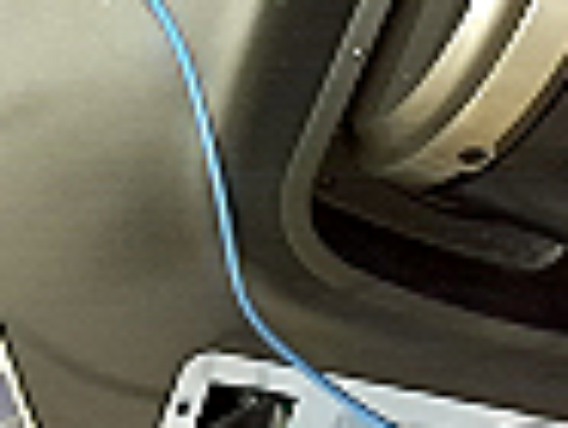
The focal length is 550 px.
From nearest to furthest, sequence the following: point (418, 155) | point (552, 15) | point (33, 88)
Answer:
point (552, 15) < point (418, 155) < point (33, 88)

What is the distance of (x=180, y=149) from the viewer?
214mm

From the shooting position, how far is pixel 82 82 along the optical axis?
20.3 centimetres

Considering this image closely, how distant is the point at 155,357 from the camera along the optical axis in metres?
0.233

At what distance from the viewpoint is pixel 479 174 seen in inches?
6.32

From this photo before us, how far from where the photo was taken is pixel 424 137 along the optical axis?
0.518ft

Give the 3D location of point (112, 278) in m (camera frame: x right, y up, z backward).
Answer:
(-0.065, -0.025, -0.221)

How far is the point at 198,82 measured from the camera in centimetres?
20.8

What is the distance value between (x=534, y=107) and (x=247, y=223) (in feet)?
0.381

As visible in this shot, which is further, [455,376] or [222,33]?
[455,376]

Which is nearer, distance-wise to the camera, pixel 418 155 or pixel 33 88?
pixel 418 155

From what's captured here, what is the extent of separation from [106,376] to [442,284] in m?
0.149

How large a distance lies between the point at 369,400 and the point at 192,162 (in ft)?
0.457

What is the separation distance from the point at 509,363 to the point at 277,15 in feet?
0.673

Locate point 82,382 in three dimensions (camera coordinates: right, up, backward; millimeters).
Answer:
(-79, -67, -228)

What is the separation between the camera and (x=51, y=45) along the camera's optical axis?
0.649 ft

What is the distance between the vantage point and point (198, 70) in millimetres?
209

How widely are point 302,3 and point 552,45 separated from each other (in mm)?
97

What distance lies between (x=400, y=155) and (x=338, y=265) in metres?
0.058

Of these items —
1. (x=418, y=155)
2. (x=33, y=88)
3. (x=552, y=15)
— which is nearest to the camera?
(x=552, y=15)

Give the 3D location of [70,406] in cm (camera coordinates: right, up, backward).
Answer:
(-8.4, -7.7, -22.8)

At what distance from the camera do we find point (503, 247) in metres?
0.302

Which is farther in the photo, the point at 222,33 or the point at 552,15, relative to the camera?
the point at 222,33
